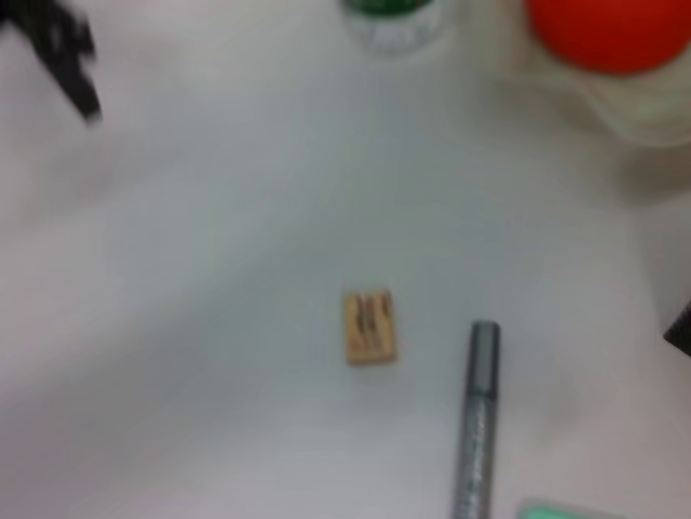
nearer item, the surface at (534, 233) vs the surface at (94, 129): surface at (534, 233)
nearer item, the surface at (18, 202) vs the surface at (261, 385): surface at (261, 385)
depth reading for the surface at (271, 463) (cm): 28.3
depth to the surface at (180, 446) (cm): 29.1
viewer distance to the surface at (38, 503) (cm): 28.9
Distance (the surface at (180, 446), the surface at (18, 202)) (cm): 16.9
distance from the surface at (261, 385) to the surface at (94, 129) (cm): 18.4
